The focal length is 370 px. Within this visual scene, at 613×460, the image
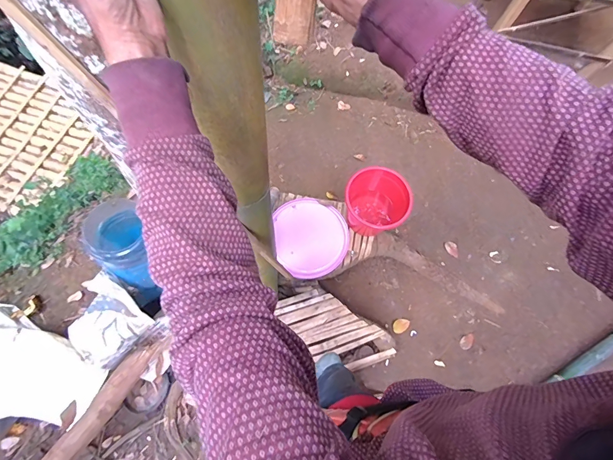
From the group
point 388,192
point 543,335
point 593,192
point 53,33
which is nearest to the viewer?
point 593,192

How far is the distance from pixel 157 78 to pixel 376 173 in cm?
137.3

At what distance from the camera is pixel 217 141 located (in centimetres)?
53.9

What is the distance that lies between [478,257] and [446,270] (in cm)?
22.8

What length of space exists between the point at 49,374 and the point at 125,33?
1.919 m

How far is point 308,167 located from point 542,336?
157.4cm

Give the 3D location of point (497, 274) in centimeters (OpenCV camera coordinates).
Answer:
(104.8, 24.2, 200.6)

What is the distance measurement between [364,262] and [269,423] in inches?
70.55

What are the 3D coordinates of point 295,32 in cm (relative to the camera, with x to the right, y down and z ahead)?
(-1.0, -18.4, 34.0)

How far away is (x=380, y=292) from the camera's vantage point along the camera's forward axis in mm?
1929

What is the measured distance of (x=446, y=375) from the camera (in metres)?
1.825

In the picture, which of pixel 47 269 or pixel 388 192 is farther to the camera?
pixel 47 269

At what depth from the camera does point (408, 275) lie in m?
1.944

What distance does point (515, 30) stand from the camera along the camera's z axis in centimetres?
223.5

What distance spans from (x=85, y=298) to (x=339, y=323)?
4.609ft

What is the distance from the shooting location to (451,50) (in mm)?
274

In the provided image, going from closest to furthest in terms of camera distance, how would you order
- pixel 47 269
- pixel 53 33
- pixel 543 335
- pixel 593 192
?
pixel 593 192
pixel 53 33
pixel 543 335
pixel 47 269

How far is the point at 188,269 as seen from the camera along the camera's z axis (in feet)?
0.916

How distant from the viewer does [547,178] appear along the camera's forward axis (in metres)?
0.289

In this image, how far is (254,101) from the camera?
0.498m

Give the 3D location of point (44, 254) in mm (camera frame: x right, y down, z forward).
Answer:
(-1559, 148, 2168)

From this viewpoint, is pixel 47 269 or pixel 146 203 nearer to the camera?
pixel 146 203

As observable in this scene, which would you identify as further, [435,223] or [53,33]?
[435,223]
